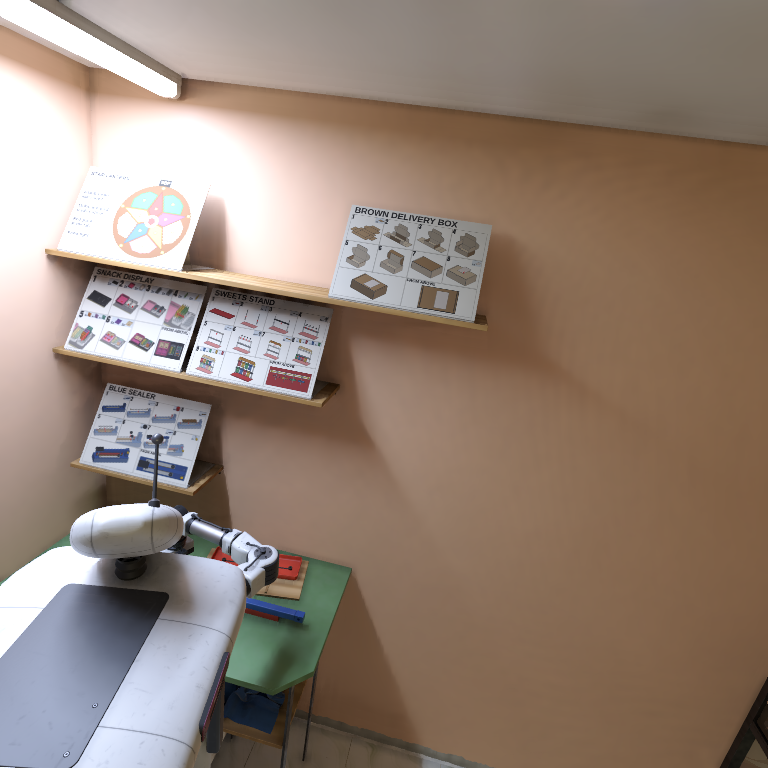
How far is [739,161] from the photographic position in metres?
1.23

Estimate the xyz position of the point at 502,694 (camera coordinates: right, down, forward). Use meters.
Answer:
(0.478, 1.252, 1.854)

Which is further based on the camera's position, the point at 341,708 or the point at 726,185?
the point at 341,708

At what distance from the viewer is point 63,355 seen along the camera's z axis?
5.184 ft

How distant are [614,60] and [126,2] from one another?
0.97 meters

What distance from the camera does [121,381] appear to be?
1.76 metres

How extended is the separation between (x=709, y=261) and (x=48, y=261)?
6.532 ft

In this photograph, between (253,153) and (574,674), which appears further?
(574,674)

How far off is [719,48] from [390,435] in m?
1.26

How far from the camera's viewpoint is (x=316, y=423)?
1666mm

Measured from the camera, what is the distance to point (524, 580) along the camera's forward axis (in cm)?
169.2

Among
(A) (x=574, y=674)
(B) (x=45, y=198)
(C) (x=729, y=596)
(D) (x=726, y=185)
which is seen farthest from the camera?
(A) (x=574, y=674)

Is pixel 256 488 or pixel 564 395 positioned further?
pixel 256 488

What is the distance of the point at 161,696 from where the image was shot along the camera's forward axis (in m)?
0.66

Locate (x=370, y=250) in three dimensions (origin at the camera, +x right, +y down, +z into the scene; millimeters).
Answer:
(-39, -389, 1341)

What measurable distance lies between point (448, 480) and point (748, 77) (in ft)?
4.20

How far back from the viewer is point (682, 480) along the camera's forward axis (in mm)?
1488

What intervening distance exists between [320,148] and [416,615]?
172.0 centimetres

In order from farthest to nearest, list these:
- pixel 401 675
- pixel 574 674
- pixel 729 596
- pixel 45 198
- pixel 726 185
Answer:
pixel 401 675 → pixel 574 674 → pixel 729 596 → pixel 45 198 → pixel 726 185

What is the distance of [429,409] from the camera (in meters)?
1.57

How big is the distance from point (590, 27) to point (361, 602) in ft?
6.17

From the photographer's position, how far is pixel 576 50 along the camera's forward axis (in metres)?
0.84

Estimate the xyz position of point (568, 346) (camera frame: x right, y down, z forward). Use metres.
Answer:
(0.577, -0.117, 1.436)
